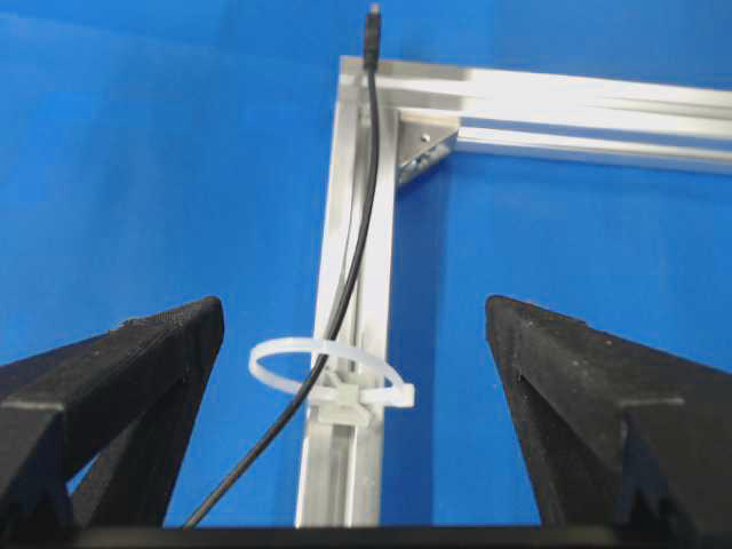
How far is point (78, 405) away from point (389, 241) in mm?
228

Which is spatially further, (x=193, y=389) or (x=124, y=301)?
(x=124, y=301)

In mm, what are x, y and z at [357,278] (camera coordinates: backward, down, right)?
(-306, -3, -2)

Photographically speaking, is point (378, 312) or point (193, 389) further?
point (378, 312)

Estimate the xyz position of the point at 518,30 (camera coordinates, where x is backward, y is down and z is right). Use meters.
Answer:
(-0.415, -0.142, 0.088)

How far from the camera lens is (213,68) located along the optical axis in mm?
388

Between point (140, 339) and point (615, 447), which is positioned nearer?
point (615, 447)

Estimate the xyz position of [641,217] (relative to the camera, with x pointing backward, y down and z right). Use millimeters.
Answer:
(-357, -32, 135)

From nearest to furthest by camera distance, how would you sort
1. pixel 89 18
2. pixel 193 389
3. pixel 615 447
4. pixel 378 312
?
pixel 615 447 < pixel 193 389 < pixel 378 312 < pixel 89 18

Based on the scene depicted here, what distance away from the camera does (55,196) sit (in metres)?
0.34

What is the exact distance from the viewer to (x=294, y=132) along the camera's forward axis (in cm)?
37.0

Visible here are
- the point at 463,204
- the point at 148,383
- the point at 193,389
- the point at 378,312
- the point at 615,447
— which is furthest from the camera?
the point at 463,204

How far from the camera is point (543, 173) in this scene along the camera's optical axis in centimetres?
36.5

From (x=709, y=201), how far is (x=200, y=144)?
25.1 centimetres

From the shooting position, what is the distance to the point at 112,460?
4.86 inches

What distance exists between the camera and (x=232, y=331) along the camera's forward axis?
31.7 centimetres

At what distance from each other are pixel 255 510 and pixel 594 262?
7.36 inches

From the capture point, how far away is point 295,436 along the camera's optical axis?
0.975 feet

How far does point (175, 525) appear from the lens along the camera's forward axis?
278 millimetres

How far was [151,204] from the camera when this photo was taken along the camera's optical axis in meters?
0.34

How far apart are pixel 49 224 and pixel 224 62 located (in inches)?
4.95

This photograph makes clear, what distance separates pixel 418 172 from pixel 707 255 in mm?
142

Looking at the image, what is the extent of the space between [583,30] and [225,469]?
307 millimetres
